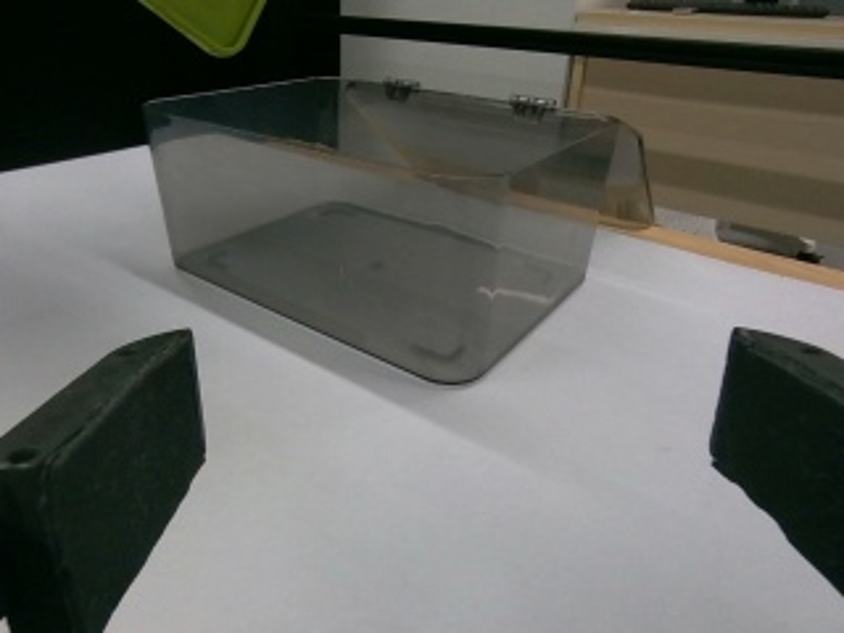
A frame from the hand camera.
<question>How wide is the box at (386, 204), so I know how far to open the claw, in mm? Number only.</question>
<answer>256</answer>
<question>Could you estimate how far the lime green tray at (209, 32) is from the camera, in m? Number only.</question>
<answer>0.317</answer>
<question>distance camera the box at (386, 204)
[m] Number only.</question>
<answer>0.239</answer>
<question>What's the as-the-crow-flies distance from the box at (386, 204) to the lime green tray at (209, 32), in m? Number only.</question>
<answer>0.169</answer>
